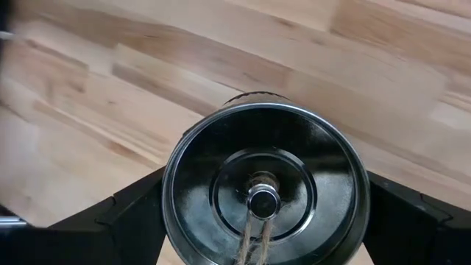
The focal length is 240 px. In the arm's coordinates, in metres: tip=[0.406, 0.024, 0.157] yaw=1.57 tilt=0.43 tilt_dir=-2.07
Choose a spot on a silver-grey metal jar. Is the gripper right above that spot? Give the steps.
Silver-grey metal jar: at (263, 135)
Where the gripper would land: (262, 173)
Error right in the picture ≈ 0.006 m
Error up in the picture ≈ 0.021 m
Picture right, in the arm's axes = (cos(yaw), sin(yaw)) = (cos(1.57), sin(1.57)) = (0.001, 1.000)
Picture up, in the arm's axes = (-sin(yaw), cos(yaw)) = (-1.000, 0.001)
Move = error right × picture right + error up × picture up = 0.006 × (0.001, 1.000) + 0.021 × (-1.000, 0.001) = (-0.021, 0.006) m
New position = tip + move = (0.406, 0.024) + (-0.021, 0.006) = (0.385, 0.030) m
Distance to move = √((-0.021)² + 0.006²) = 0.022 m
Lined up (within 0.02 m)? 0.022 ≥ 0.02, so no
